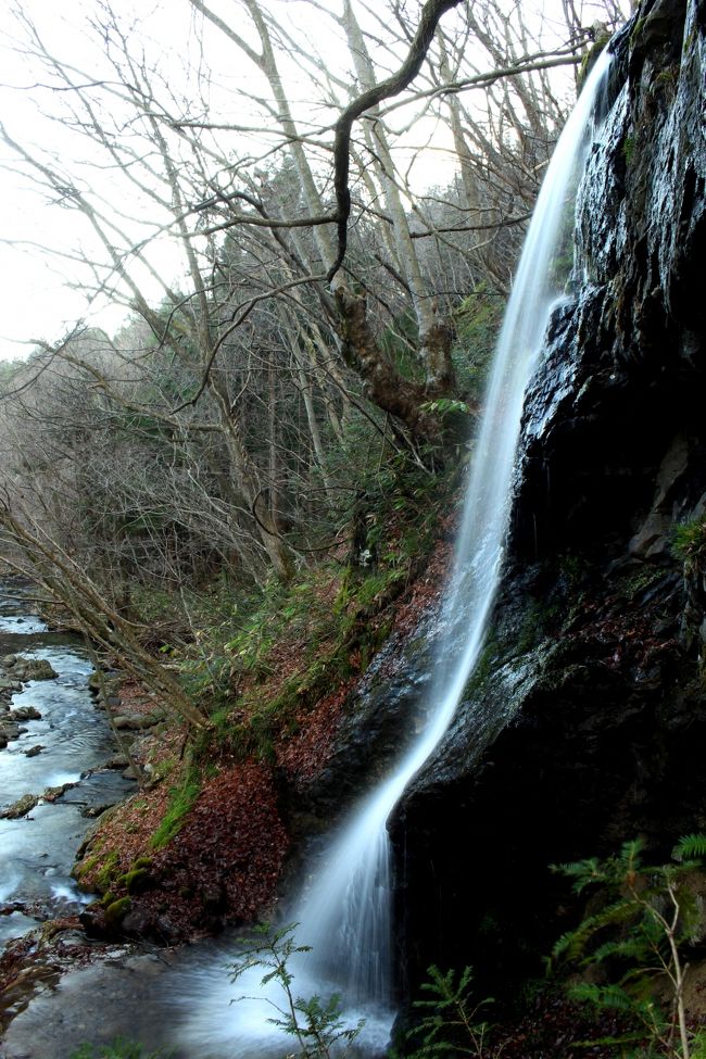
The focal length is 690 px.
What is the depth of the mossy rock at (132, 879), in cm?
623.8
